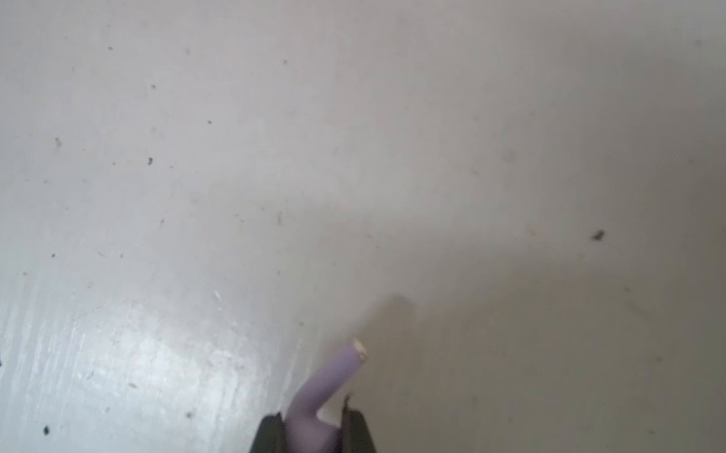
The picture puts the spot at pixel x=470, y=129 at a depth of 4.5 inches.
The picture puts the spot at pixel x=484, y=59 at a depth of 4.5 inches.
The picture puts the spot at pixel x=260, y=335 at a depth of 4.5 inches.
